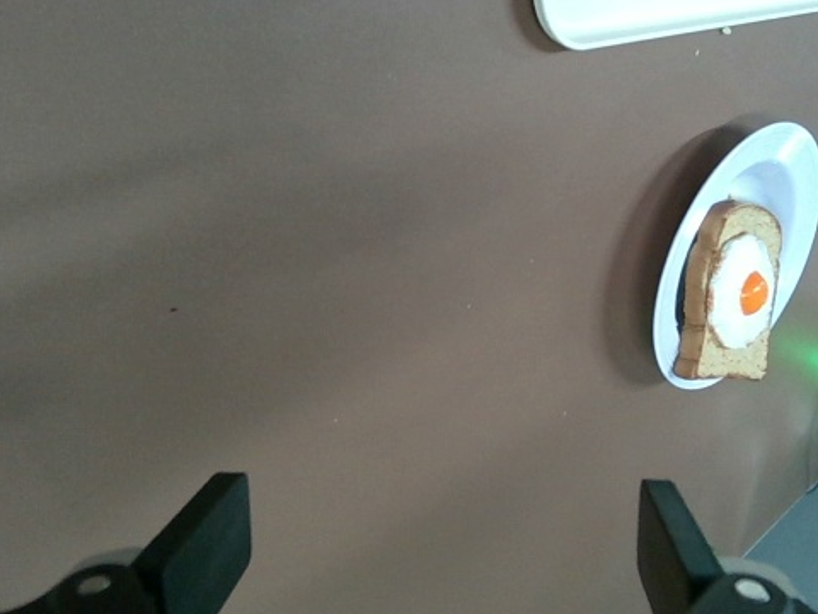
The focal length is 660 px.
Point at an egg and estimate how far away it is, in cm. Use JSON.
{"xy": [742, 283], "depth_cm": 50.1}
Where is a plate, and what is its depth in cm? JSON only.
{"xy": [772, 171], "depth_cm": 51.1}
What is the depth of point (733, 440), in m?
0.724
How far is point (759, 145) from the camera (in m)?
0.466
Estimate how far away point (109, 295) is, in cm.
25.5
